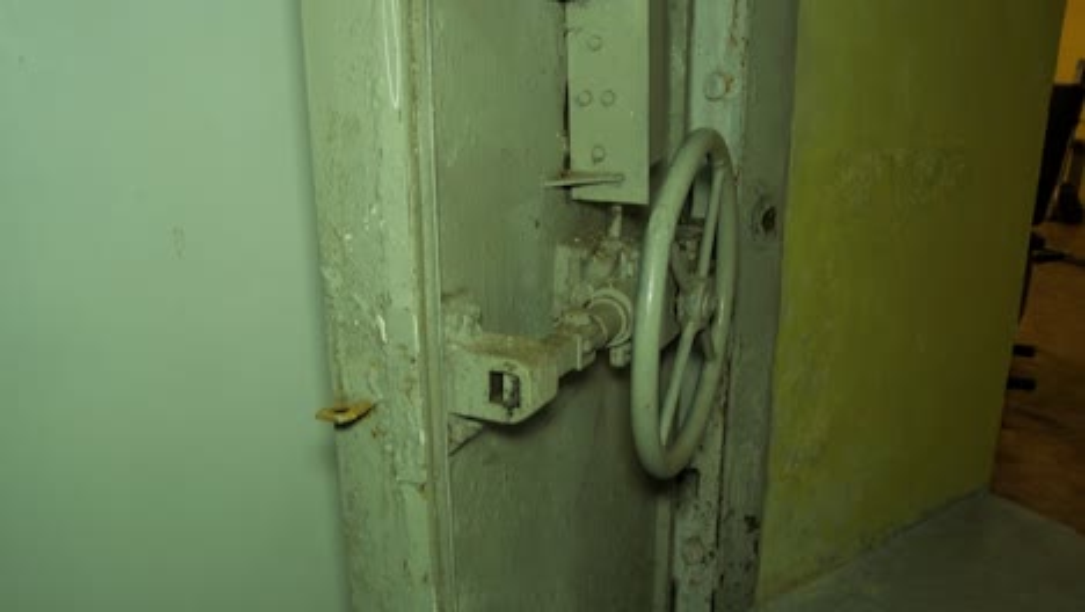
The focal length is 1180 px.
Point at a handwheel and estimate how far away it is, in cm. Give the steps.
Position in the image: (694, 307)
Endpoints: (661, 474), (708, 130)
Size in the image = sqrt((708 - 661)^2 + (474 - 130)^2) = 347 px
Actual size: about 39.0 cm
Distance = focal length * actual size / size in the image = 1180 * 39.0 / 347 = 132.6 cm
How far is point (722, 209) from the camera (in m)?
1.38
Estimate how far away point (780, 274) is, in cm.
168.2
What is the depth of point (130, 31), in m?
1.12
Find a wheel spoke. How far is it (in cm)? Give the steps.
Position in the image: (675, 381)
Endpoints: (664, 443), (689, 325)
Size in the image = sqrt((689 - 664)^2 + (443 - 325)^2) = 121 px
Actual size: about 13.5 cm
Distance = focal length * actual size / size in the image = 1180 * 13.5 / 121 = 131.7 cm
